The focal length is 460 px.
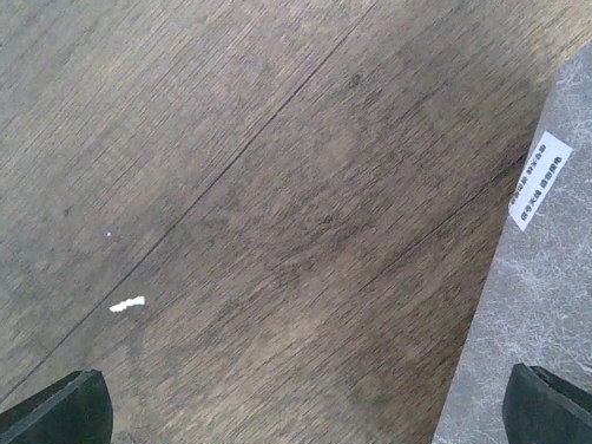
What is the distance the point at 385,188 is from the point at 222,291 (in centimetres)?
7.3

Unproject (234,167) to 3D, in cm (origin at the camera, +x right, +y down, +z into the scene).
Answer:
(-2.4, -2.1, 18.0)

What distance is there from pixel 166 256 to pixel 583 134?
0.475 feet

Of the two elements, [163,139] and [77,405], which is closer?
[77,405]

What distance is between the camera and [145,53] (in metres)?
0.187

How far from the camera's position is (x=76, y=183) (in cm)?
18.8

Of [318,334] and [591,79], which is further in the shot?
[318,334]

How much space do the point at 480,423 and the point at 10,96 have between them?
0.212m

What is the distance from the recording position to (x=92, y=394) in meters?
0.089

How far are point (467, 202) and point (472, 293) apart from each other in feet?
0.109

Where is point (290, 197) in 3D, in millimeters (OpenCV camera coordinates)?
(-2, -9, 177)

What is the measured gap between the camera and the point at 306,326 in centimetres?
17.4

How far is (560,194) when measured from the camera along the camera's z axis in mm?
116

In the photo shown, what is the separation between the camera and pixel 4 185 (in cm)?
19.3

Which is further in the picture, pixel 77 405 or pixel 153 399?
pixel 153 399

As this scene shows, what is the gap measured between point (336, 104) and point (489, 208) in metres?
0.069

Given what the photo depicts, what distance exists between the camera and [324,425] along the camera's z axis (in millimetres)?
171

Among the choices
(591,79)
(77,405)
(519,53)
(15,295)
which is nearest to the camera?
(77,405)

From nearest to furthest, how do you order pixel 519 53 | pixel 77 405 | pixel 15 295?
pixel 77 405
pixel 519 53
pixel 15 295

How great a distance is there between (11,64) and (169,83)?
0.230ft

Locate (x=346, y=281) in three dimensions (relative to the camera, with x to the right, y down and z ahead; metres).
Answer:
(0.019, 0.022, 0.173)

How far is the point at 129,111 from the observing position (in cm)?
18.7

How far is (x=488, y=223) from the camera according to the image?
0.547ft
